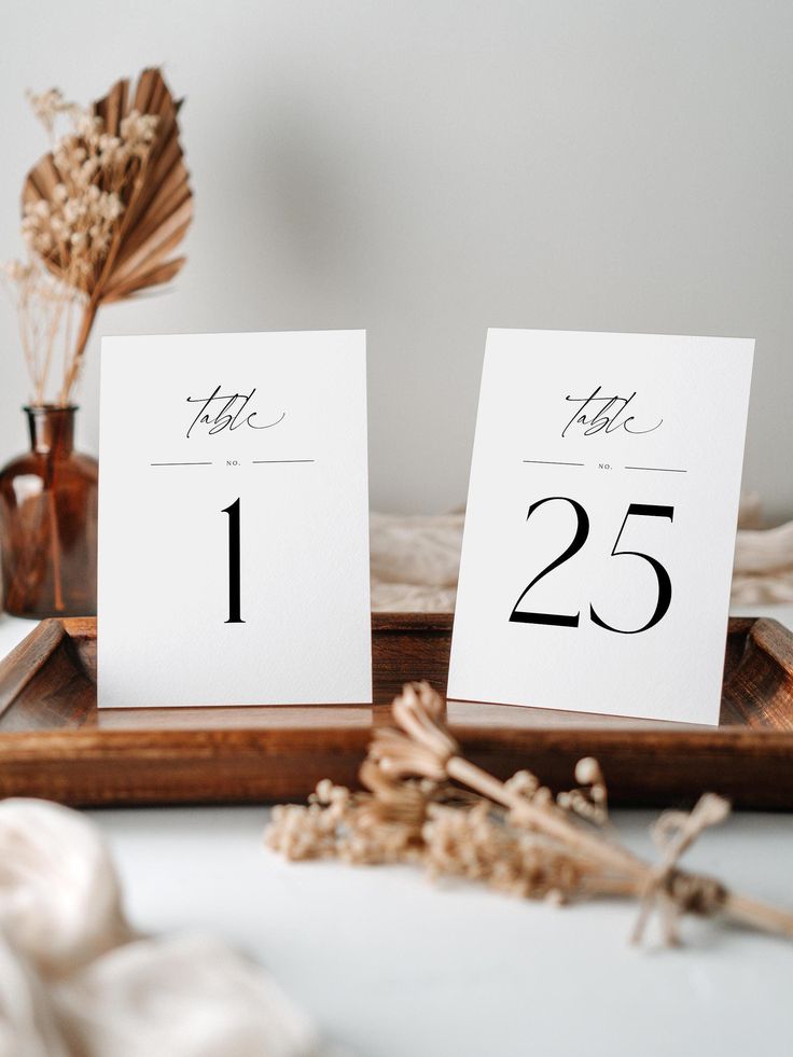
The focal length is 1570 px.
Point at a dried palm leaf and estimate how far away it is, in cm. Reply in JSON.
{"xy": [139, 202], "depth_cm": 93.6}
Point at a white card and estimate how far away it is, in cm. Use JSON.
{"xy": [587, 517], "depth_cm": 73.1}
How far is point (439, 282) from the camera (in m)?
1.05
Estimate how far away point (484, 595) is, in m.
0.74
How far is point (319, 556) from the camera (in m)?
0.73
